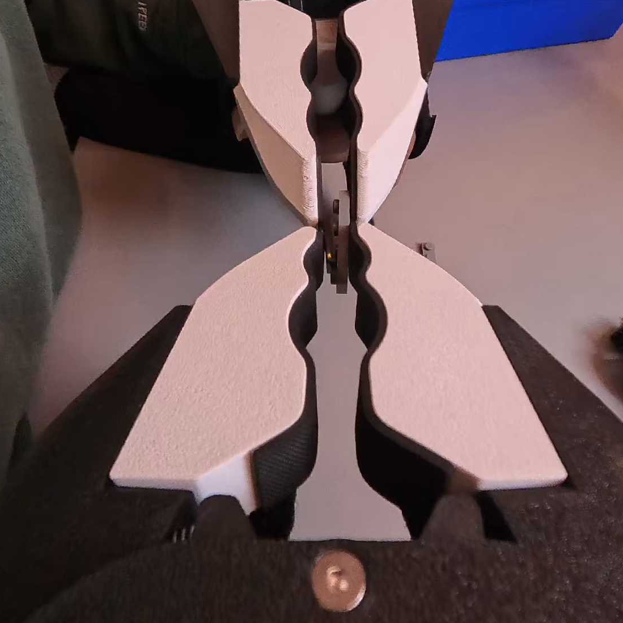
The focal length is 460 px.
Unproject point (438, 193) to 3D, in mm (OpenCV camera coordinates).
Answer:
(89, -84, 305)

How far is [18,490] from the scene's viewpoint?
6.8 centimetres

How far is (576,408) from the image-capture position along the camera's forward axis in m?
0.073

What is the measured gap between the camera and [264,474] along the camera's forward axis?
72 mm

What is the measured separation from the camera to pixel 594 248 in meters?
0.290

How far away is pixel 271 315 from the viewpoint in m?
0.094

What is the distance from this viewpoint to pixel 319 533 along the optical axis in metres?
0.206

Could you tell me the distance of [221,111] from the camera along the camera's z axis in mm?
300

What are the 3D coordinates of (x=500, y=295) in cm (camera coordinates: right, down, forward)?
(11.4, -1.2, 26.8)

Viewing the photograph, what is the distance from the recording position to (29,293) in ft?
0.690

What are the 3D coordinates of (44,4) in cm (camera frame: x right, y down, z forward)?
(-17.2, -20.0, 28.6)

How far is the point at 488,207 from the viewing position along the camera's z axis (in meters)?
0.302
